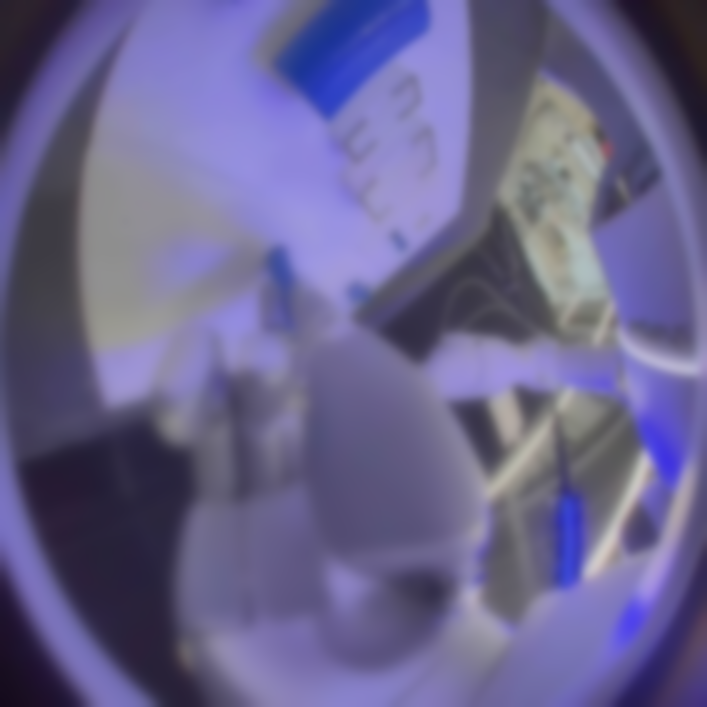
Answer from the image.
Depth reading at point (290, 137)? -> 8.0 cm
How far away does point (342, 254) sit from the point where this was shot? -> 20.1 cm
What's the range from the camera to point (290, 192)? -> 10.9 cm
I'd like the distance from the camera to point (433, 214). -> 24.3 cm
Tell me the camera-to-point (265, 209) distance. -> 10.8 cm
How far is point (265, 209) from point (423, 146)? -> 11.7 cm
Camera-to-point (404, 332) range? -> 78.1 cm
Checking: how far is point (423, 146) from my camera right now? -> 10.9 cm
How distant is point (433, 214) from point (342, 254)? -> 15.5 cm
